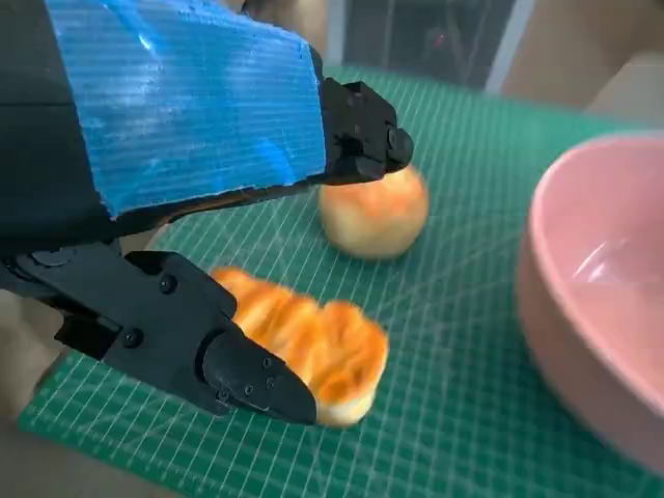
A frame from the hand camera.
between the spot at (578, 394) and the spot at (148, 390) which is further from camera
Reply in plain English.
Answer:
It would be the spot at (148, 390).
Estimate depth: the spot at (347, 467). Reply in plain English.
Answer:
Close to 205 millimeters.
which one closer to camera, the spot at (559, 380) or the spot at (512, 191)? Reply in plain English.
Answer:
the spot at (559, 380)
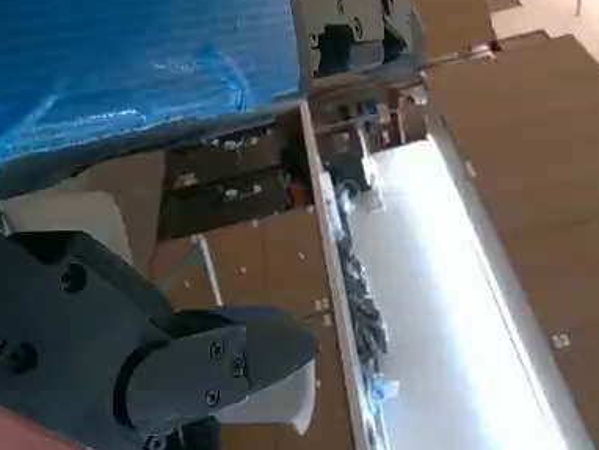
Estimate depth: the spot at (273, 203). Reply in plain English.
Answer:
Close to 3066 millimeters.
which one closer to camera, the spot at (442, 350) or the spot at (174, 159)? Reply in plain English.
Answer:
the spot at (442, 350)
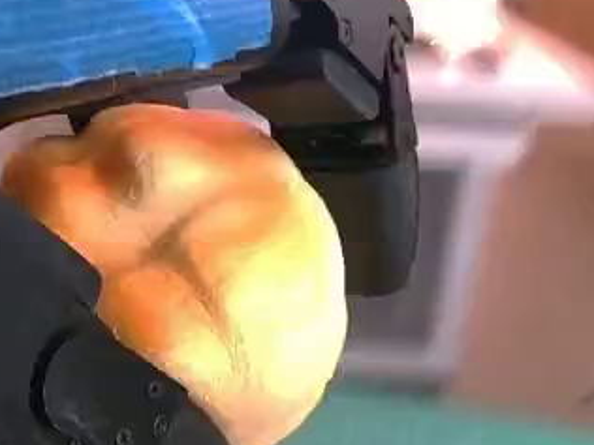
Estimate depth: the spot at (487, 387). Reply in plain English.
Answer:
Close to 1633 millimeters.
which one closer to camera, the spot at (452, 291) or the spot at (519, 293)? Reply in plain English.
Answer:
the spot at (452, 291)
